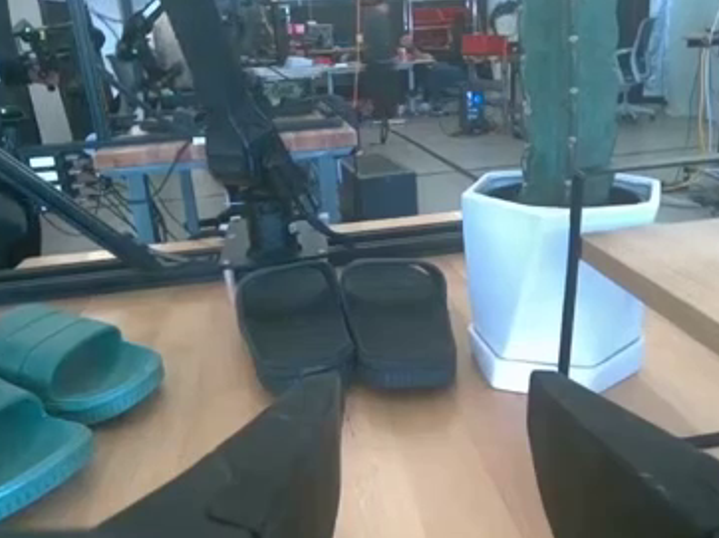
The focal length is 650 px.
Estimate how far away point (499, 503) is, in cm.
36.3
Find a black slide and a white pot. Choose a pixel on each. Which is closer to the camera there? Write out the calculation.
Black slide: pixel (394, 288), depth ≈ 59.3 cm
White pot: pixel (513, 233), depth ≈ 42.4 cm
Depths: 42.4 < 59.3
Closer to the camera: white pot
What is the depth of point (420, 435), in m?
0.431
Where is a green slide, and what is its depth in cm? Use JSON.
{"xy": [54, 352], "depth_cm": 45.8}
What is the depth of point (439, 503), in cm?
36.7
